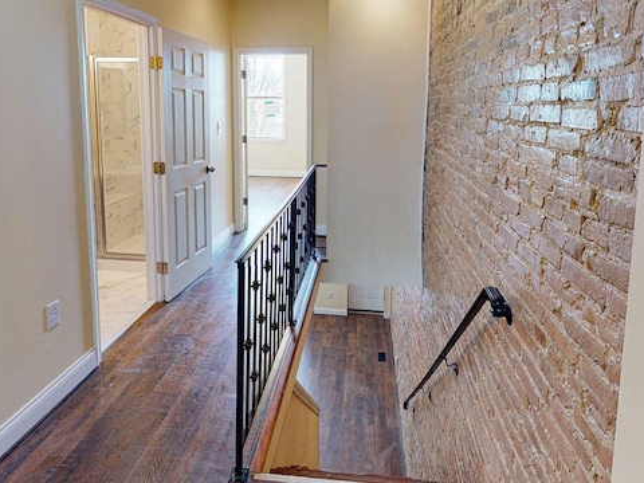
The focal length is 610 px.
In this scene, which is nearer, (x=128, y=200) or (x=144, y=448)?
(x=144, y=448)

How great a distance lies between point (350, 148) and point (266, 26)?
2.27 m

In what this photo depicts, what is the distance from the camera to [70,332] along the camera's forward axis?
3.17 meters

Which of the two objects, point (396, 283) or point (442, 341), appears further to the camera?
point (396, 283)

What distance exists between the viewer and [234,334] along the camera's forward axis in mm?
4039

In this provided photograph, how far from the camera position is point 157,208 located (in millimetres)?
4474

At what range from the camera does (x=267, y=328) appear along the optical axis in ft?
10.4

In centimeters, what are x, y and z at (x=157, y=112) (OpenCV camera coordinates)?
(-118, -93, 438)

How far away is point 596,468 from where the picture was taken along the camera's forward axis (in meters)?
1.33

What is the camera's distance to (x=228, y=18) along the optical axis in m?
6.28

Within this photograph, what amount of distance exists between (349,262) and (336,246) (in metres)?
0.17

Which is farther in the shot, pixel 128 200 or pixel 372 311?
pixel 372 311

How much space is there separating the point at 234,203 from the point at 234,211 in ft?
0.31

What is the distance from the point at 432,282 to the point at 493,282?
6.29 ft

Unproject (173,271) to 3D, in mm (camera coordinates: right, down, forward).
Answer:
(-1136, 231, 4658)

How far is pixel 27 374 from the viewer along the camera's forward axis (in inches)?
109

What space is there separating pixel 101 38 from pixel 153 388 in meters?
3.53

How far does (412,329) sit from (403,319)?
760 mm

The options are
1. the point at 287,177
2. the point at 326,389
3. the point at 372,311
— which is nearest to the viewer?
the point at 326,389

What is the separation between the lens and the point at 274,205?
29.5 feet

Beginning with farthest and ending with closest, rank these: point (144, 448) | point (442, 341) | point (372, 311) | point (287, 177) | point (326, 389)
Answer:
1. point (287, 177)
2. point (372, 311)
3. point (326, 389)
4. point (442, 341)
5. point (144, 448)

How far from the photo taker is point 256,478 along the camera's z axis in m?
2.49

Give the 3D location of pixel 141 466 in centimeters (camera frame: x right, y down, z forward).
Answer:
(-76, 95, 256)
